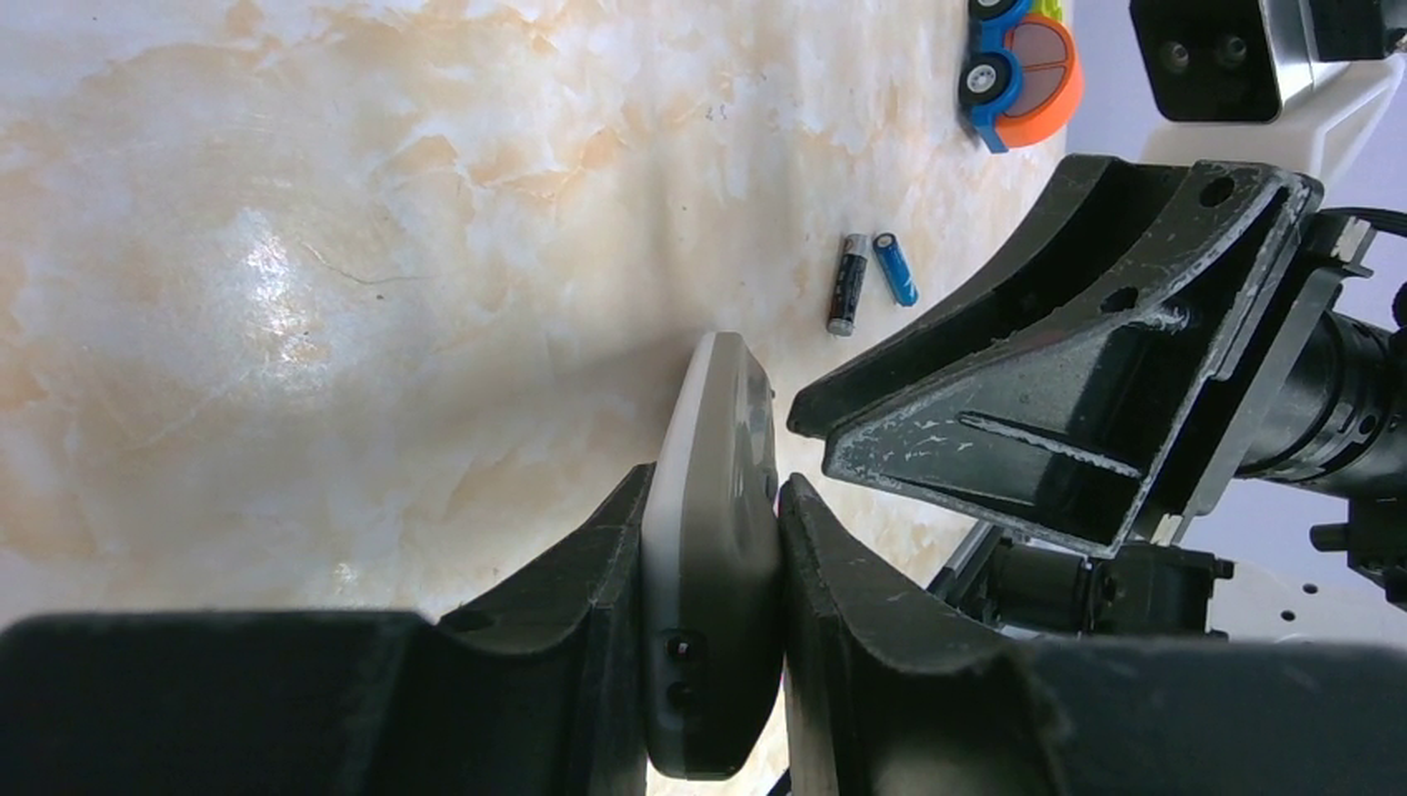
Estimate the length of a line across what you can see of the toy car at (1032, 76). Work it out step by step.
Real size: about 6.3 cm
Endpoints: (961, 76), (1082, 76)
Size in pixels = 1082 - 961 = 121 px
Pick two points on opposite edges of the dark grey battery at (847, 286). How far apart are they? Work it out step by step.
Real size: about 4.4 cm
Endpoints: (838, 336), (858, 233)
Size in pixels = sqrt((858 - 838)^2 + (336 - 233)^2) = 105 px
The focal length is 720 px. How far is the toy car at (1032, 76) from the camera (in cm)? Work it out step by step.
Distance from the camera = focal length * real size / size in pixels = 720 * 6.3 / 121 = 37.5 cm
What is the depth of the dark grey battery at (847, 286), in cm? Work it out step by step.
Distance from the camera = focal length * real size / size in pixels = 720 * 4.4 / 105 = 30.2 cm
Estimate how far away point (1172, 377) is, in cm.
17.4
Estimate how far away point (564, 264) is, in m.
0.17
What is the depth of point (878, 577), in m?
0.09
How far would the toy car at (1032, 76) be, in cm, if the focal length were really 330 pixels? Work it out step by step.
Distance from the camera = focal length * real size / size in pixels = 330 * 6.3 / 121 = 17.2 cm
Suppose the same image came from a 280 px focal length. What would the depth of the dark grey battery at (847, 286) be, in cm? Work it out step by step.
Distance from the camera = focal length * real size / size in pixels = 280 * 4.4 / 105 = 11.7 cm
